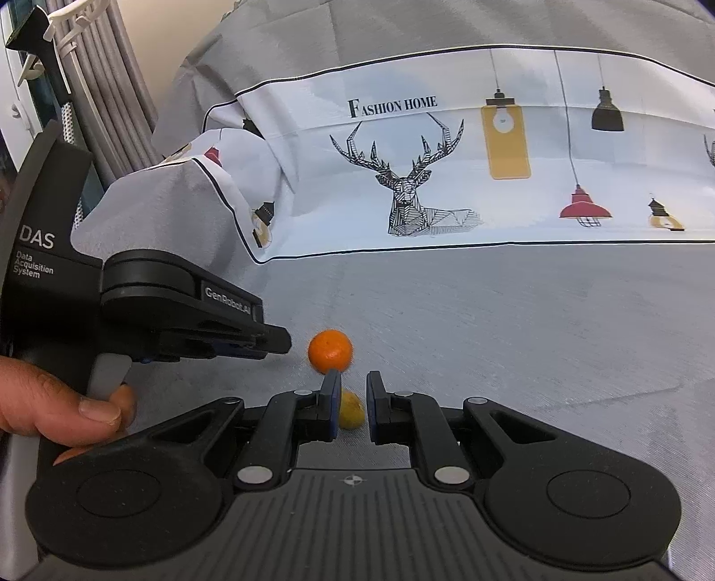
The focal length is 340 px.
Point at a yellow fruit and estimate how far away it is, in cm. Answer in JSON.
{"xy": [350, 410], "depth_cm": 24.0}
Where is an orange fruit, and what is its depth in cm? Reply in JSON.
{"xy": [329, 351], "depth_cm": 28.0}
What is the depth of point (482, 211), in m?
0.42
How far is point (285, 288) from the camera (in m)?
0.40
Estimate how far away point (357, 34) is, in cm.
38.0
